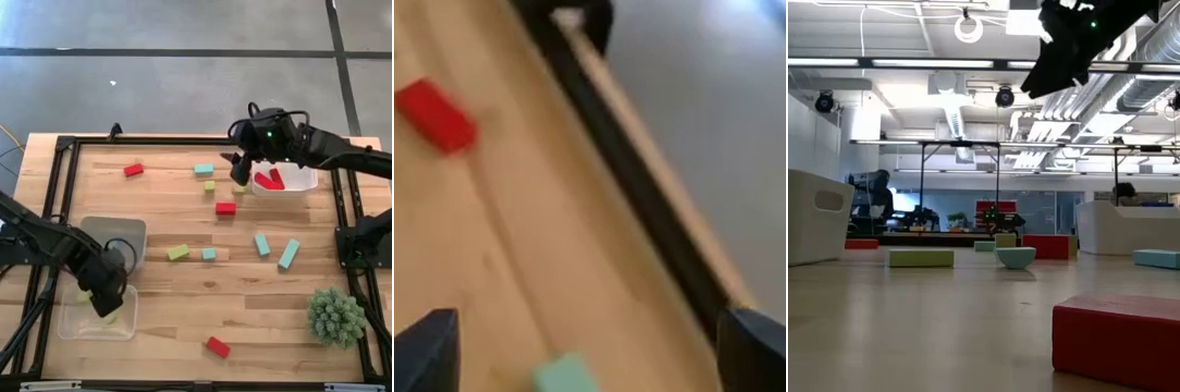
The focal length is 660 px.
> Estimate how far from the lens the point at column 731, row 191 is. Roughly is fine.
around 1.7 m
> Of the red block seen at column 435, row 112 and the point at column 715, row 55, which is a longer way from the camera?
the point at column 715, row 55
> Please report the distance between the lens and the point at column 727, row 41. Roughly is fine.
around 2.1 m
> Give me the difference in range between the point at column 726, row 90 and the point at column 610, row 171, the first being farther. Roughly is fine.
around 1.5 m
